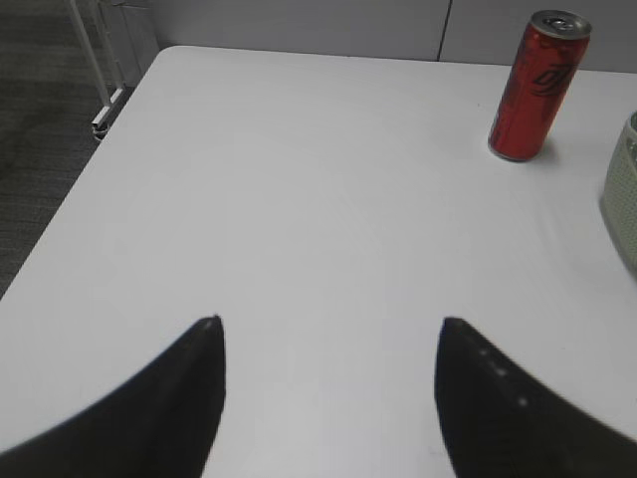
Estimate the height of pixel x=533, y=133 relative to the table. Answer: 3.9 cm
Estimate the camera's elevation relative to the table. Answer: 34.9 cm
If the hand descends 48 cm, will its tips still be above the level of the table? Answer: No
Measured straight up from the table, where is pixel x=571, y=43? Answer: 13.9 cm
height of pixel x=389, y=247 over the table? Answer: 0.0 cm
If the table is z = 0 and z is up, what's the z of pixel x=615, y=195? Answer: 3.5 cm
